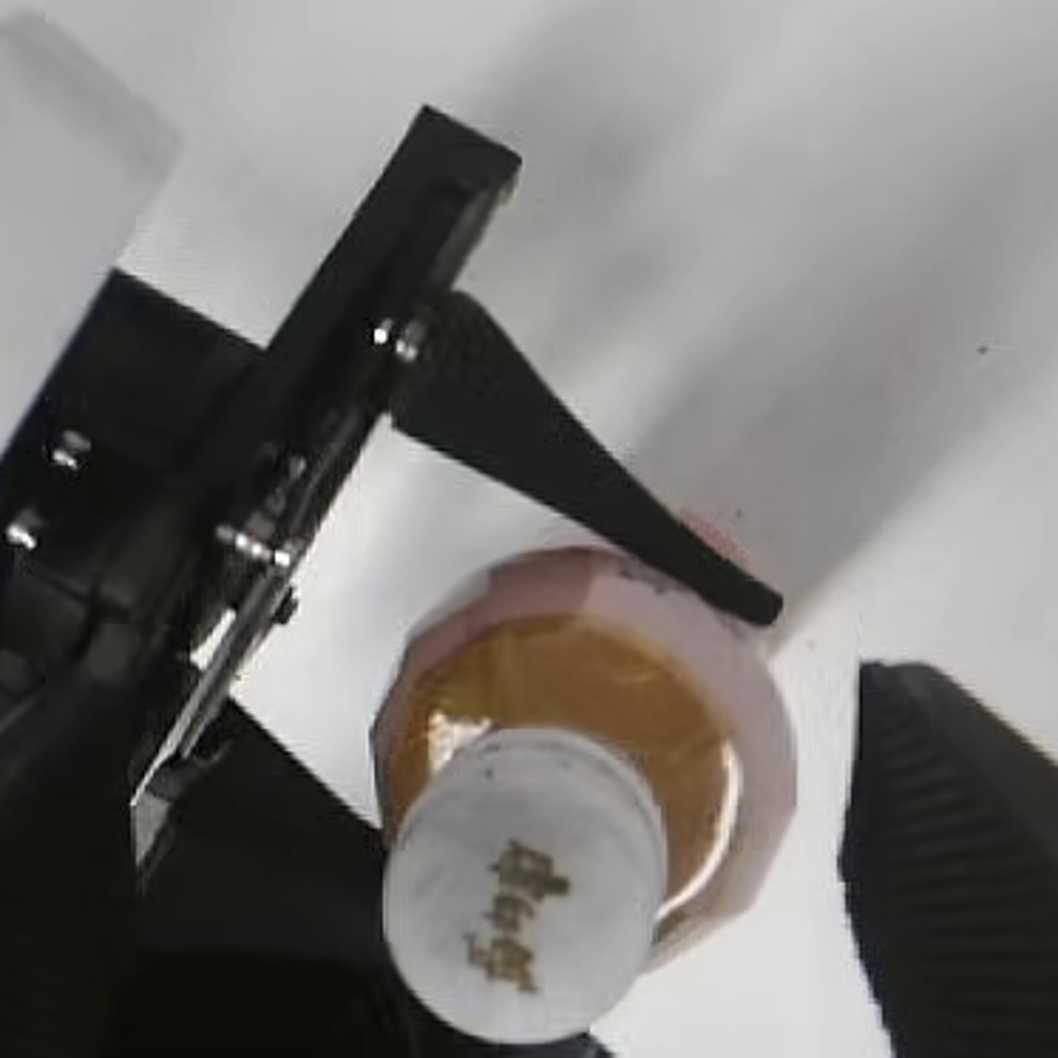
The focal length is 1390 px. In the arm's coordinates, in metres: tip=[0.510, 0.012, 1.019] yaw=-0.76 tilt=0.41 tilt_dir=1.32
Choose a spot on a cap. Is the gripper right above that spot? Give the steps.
Cap: at (526, 883)
Spot straight below the gripper: (591, 631)
Offset right in the picture ≈ -0.001 m
Offset up in the picture ≈ -0.018 m
Picture right, in the arm's axes = (cos(yaw), sin(yaw)) = (cos(-0.76), sin(-0.76)) = (0.725, -0.689)
Picture up, in the arm's axes = (-sin(yaw), cos(yaw)) = (0.689, 0.725)
Move = offset right · picture right + offset up · picture up = -0.001 · (0.725, -0.689) + (-0.018) · (0.689, 0.725) = (-0.013, -0.012) m
Goal = tip + move = (0.510, 0.012) + (-0.013, -0.012) = (0.497, 0.000) m
Length of the move = √((-0.013)² + (-0.012)²) = 0.018 m
Lined up (within 0.02 m)? 0.018 < 0.02, so yes
